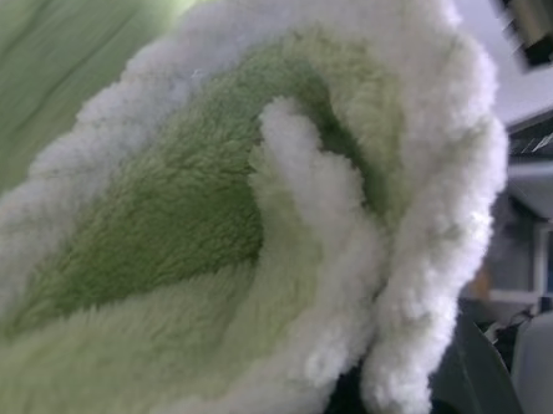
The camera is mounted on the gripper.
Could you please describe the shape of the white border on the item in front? It is a thick, rounded band that curves and folds back on itself.
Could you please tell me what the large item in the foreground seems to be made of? It seems to be made of a soft, fluffy, plush fabric.
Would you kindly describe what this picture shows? The picture shows a close-up of a fuzzy green cloth with a thick white edge, folded over on itself, with a blurry, cluttered room visible on the right.
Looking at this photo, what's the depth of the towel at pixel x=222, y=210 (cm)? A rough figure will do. 8
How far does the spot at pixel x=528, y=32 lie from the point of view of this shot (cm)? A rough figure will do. 16
